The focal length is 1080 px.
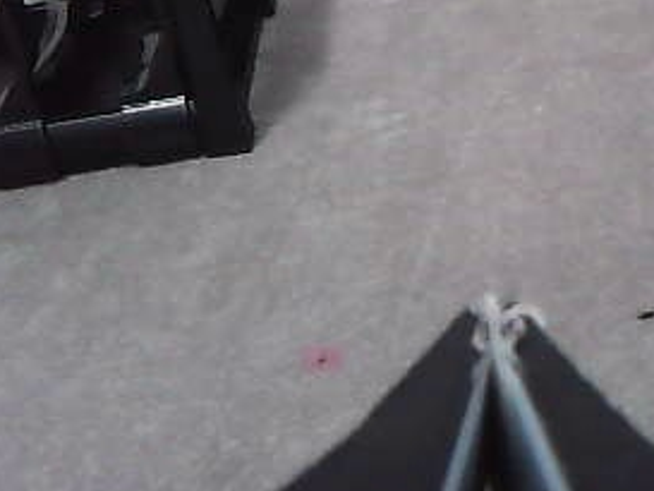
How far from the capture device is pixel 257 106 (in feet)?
1.366

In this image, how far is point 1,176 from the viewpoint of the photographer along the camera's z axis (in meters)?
0.406

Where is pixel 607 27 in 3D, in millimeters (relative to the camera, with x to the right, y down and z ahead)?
(108, -85, 406)

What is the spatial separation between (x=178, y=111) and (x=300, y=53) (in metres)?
0.074

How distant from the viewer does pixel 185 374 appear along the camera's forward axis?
0.312 meters

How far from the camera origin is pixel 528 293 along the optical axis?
0.303m

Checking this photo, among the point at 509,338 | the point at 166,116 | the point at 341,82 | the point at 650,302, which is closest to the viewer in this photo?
the point at 509,338

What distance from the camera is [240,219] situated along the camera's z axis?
0.363m

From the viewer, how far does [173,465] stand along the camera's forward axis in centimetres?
28.8

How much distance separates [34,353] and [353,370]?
96 mm

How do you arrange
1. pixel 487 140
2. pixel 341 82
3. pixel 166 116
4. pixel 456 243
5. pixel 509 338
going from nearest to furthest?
pixel 509 338 < pixel 456 243 < pixel 487 140 < pixel 166 116 < pixel 341 82

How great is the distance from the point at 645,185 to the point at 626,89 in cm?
5.6

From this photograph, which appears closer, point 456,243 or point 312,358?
point 312,358

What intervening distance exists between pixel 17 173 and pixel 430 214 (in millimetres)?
154

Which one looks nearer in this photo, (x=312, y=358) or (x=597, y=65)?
(x=312, y=358)

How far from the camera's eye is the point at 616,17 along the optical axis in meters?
0.409

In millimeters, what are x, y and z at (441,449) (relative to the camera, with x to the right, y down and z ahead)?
(10, 17, 94)

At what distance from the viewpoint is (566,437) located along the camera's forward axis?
0.095m

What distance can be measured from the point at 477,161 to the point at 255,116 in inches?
3.80

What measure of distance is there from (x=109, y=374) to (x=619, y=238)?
0.149 m

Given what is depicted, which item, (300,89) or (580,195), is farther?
(300,89)

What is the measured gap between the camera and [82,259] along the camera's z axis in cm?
36.6

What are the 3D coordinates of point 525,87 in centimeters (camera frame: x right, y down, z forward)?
(7.2, -5.7, 38.5)
